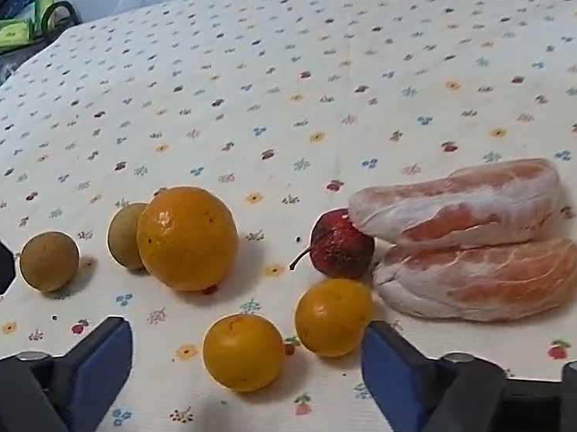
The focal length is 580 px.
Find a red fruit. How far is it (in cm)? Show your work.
Pixel: (338, 251)
Endpoints: (311, 234), (368, 268)
Size in the image = sqrt((368 - 311)^2 + (268 - 234)^2) = 66 px
True size: about 2.3 cm
Depth = focal length * true size / size in the image = 580 * 2.3 / 66 = 20.2 cm
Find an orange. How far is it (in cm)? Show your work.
Pixel: (187, 233)
Endpoints: (187, 187), (187, 291)
Size in the image = 291 - 187 = 104 px
True size: about 3.9 cm
Depth = focal length * true size / size in the image = 580 * 3.9 / 104 = 21.8 cm
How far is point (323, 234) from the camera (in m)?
0.202
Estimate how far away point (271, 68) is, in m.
0.378
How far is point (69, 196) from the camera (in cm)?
31.5
